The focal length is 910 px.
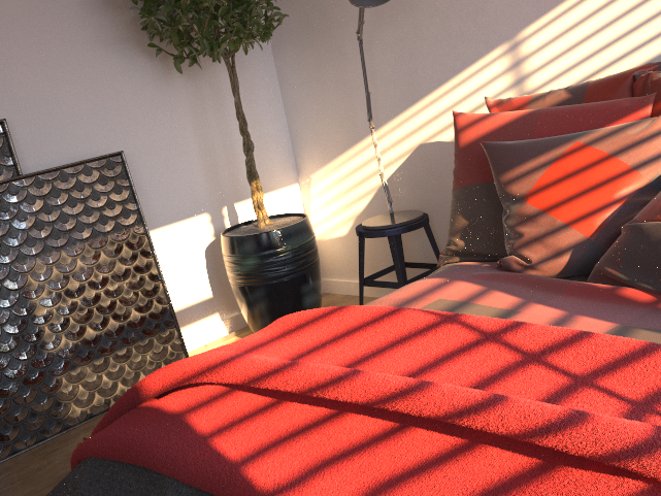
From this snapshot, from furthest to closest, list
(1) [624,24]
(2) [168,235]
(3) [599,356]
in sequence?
(2) [168,235]
(1) [624,24]
(3) [599,356]

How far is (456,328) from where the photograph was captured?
2.06 m

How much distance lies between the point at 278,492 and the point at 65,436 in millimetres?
2180

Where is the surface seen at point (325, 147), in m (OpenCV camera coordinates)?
(-0.02, -0.51, 4.67)

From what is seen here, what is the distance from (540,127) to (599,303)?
0.90 metres

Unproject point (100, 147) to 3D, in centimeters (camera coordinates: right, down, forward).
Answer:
(-101, -44, 412)

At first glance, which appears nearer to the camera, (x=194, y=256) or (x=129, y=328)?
(x=129, y=328)

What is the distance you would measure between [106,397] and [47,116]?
121 cm

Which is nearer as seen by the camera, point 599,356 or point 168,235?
point 599,356

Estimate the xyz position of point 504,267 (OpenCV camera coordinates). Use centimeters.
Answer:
(53, 6, 276)

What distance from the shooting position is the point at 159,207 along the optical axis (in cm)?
433

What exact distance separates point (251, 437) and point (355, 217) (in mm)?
2764

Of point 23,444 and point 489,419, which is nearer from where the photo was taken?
point 489,419

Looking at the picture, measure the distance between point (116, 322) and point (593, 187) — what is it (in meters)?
2.14

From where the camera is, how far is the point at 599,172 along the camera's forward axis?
8.95 ft

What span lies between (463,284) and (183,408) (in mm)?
917

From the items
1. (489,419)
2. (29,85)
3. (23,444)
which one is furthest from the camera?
(29,85)

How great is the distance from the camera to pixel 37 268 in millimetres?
3725

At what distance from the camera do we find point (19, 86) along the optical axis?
3869 mm

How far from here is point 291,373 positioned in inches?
76.9

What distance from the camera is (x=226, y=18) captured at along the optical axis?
13.3 feet

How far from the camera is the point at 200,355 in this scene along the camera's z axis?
2293mm

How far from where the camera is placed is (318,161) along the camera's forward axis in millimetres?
4740
